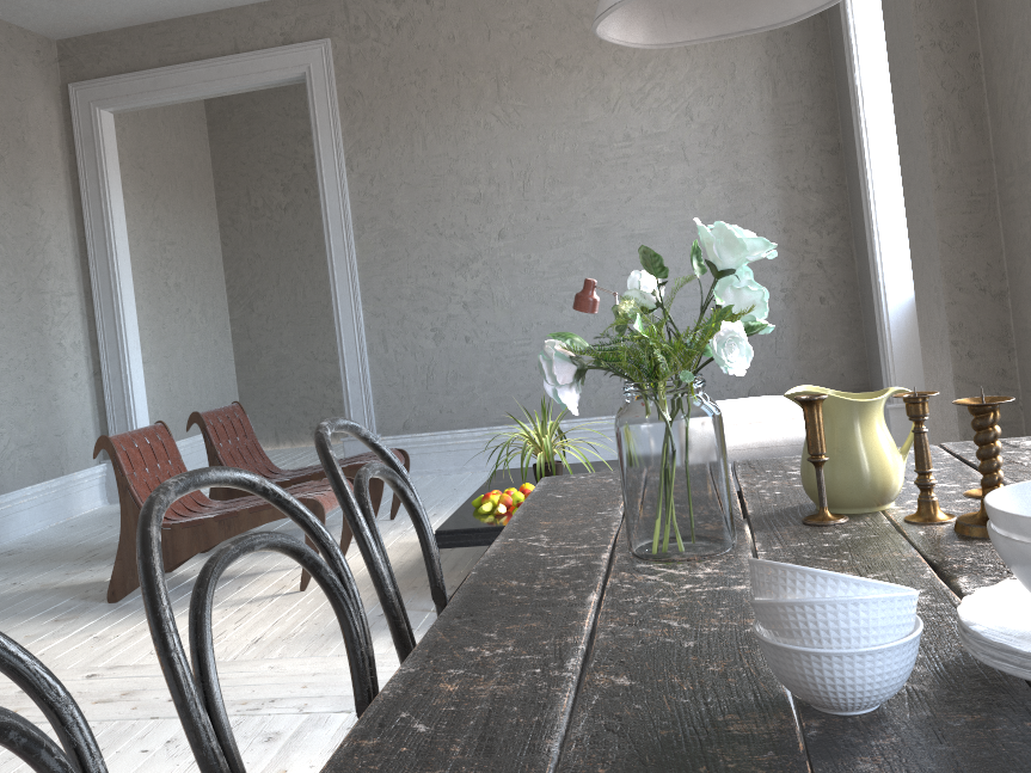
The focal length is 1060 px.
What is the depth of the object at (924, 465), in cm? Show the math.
Endpoints: (926, 390), (930, 524)
Physical span ≈ 17.0 cm
Span in pixels = √((930 − 926)² + (524 − 390)²) = 134 px
Depth = focal length × physical span / span in pixels = 1060 × 17.0 / 134 = 134.5 cm
